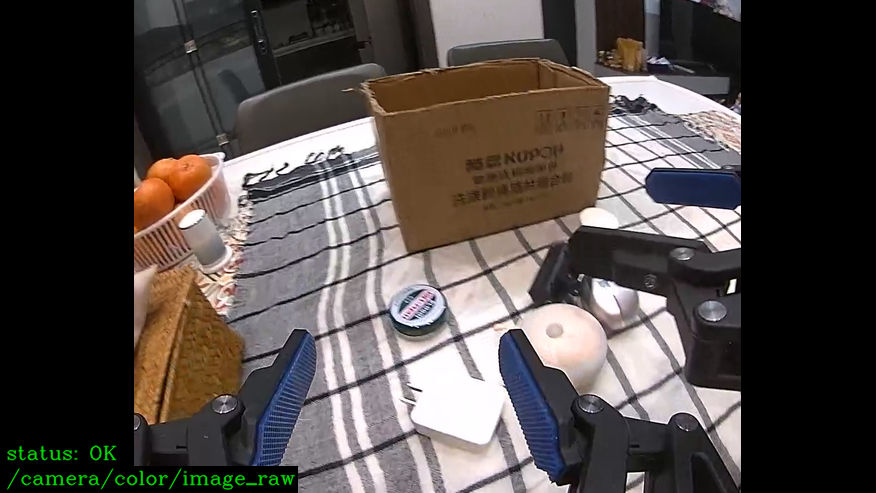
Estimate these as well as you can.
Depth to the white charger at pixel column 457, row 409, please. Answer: Roughly 208 mm
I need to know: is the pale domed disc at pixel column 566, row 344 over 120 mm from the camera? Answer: Yes
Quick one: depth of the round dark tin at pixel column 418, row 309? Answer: Roughly 283 mm
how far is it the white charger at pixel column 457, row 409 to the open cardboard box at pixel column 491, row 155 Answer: Roughly 214 mm
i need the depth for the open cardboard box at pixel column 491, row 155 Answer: Roughly 307 mm
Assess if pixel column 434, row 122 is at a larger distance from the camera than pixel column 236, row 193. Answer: No
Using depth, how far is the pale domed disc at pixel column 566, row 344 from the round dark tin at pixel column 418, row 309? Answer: Roughly 120 mm
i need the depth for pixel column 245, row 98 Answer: Roughly 1358 mm
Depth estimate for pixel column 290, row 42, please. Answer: Roughly 2891 mm
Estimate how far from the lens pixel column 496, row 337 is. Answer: Roughly 275 mm
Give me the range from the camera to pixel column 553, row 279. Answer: Roughly 278 mm
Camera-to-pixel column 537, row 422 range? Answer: Roughly 78 mm
